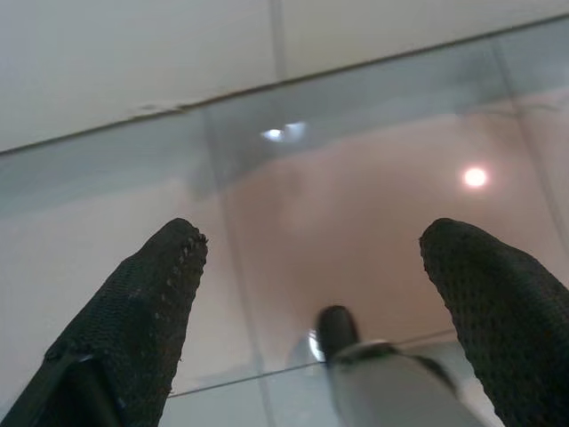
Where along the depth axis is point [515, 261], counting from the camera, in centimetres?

Depth: 7.3 cm.

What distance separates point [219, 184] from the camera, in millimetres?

Roughly 682 mm from the viewpoint.

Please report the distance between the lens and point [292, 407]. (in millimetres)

Around 613 mm.

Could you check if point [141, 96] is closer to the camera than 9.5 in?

No

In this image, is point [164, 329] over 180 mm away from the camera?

No

